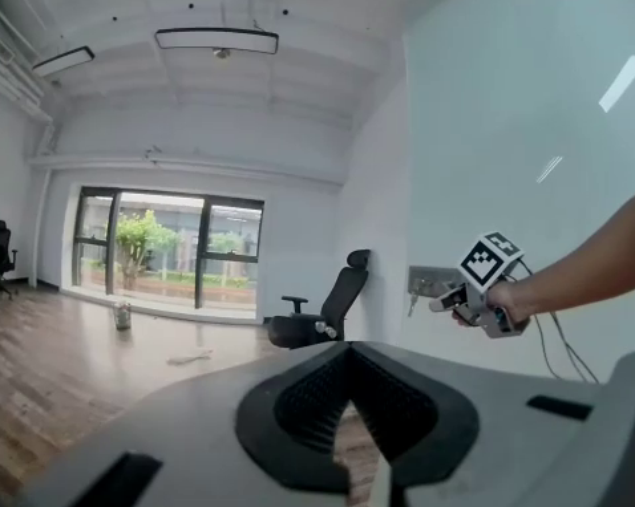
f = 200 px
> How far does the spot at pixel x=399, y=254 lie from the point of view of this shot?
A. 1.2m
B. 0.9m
A
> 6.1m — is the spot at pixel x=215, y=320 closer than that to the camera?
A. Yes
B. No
A
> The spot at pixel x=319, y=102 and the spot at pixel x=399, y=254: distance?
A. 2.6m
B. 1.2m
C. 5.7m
A
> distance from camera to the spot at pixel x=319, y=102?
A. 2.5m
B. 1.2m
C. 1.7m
A
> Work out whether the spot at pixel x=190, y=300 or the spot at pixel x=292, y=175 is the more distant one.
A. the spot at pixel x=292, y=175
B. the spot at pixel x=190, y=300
B
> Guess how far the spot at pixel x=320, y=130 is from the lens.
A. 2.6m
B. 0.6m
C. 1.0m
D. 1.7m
A
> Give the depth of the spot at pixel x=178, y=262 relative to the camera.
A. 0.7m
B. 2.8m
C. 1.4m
B
